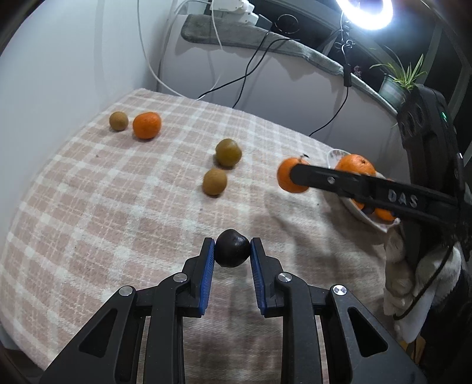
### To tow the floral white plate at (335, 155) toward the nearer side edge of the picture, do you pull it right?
yes

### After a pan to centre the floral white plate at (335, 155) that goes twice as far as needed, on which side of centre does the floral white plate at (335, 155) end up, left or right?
left

